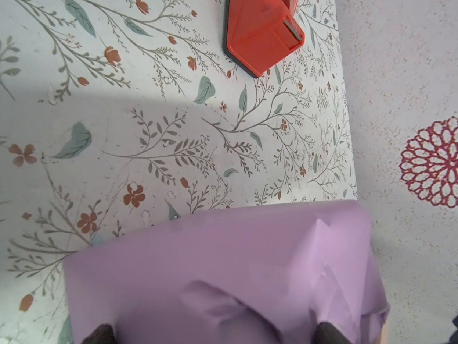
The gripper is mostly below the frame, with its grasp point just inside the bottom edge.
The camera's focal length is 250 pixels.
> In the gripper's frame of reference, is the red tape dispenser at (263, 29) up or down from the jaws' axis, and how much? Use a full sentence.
In the tool frame, the vertical correction needed to align with the red tape dispenser at (263, 29) is 11.4 cm up.
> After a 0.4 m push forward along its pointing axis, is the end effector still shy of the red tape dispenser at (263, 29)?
No.
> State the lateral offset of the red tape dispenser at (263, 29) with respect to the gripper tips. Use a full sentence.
Laterally, the red tape dispenser at (263, 29) lies away from the gripper tips by 4.2 cm to the right.
